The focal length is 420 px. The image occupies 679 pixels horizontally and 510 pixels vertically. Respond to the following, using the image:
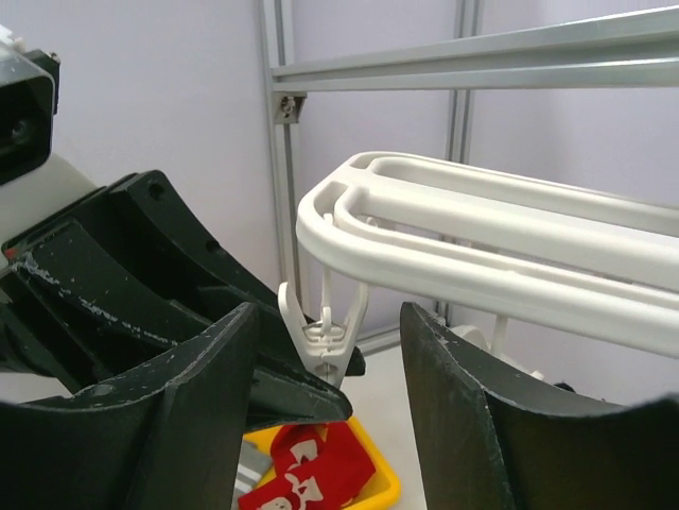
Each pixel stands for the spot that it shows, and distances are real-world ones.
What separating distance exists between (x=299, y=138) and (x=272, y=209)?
11.8 cm

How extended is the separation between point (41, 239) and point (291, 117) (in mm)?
461

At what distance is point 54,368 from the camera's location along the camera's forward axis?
15.1 centimetres

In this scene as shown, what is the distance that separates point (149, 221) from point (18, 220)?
42mm

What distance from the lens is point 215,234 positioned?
2.023 feet

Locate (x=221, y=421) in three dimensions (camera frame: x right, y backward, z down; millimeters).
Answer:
(-30, -103, 41)

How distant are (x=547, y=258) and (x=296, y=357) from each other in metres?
0.115

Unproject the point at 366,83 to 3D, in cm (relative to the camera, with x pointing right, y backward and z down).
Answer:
(2.4, -36.3, -15.3)

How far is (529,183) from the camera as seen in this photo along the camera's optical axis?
226mm

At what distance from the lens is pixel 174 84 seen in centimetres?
52.6

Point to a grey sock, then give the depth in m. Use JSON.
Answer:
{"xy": [249, 473], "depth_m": 0.520}

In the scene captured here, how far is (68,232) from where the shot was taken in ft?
0.457

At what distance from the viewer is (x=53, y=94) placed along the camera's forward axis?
0.143 m

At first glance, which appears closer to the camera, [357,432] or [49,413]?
[49,413]

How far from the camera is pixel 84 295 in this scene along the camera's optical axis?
0.448 feet

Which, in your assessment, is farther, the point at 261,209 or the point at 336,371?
the point at 261,209

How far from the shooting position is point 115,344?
0.494 feet

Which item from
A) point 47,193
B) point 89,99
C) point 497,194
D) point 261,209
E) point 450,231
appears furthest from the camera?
point 261,209
